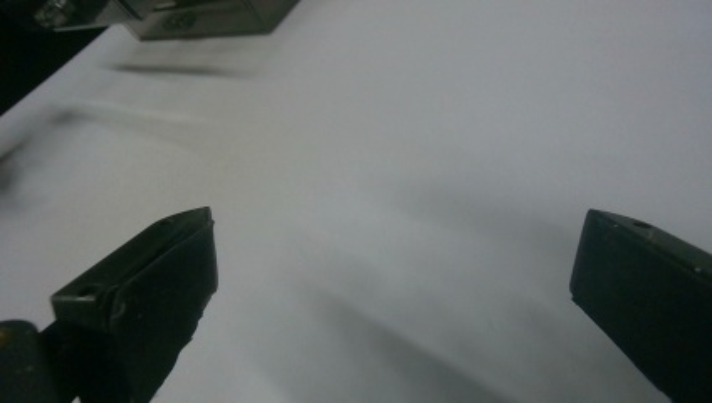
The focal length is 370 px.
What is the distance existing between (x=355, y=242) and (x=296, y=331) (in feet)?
0.139

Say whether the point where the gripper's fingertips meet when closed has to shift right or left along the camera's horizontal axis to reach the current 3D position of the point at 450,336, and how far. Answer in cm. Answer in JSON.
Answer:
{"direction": "right", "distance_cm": 2.2}

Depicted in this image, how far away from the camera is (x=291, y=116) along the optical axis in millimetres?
226

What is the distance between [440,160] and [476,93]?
44 mm

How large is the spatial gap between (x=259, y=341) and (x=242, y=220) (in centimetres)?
6.7

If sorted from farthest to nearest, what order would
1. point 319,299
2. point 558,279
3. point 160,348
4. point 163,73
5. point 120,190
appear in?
point 163,73, point 120,190, point 319,299, point 558,279, point 160,348

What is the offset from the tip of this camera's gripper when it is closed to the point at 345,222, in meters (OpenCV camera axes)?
(-0.013, 0.003, 0.051)

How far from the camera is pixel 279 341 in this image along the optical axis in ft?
0.464

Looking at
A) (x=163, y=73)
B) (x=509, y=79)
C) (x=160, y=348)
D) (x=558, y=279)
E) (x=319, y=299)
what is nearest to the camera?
(x=160, y=348)

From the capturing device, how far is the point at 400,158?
0.173 meters

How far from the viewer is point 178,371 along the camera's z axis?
0.151 meters

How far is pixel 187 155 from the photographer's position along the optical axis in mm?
245

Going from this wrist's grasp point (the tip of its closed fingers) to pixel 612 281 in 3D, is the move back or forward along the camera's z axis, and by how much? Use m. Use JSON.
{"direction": "back", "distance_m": 0.035}

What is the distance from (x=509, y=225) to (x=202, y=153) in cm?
19.4

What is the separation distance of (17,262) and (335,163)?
0.236 m

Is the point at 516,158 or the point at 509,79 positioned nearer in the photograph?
the point at 516,158

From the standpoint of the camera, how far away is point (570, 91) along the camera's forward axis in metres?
0.158

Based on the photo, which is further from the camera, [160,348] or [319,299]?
[319,299]

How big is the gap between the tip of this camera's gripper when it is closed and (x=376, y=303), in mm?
39

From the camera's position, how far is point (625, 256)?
0.241ft

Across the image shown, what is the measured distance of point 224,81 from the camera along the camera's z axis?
0.288 meters

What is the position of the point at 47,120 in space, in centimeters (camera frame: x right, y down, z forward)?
(-33.1, -8.7, 38.9)

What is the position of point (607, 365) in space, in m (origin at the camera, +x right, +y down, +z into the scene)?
(0.069, 0.045, 0.100)

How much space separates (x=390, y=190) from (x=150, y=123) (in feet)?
0.760

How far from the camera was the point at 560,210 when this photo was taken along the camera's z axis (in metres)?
0.130

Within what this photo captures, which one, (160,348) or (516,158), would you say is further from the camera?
(516,158)

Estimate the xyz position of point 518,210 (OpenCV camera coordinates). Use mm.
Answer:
(61, 4, 136)
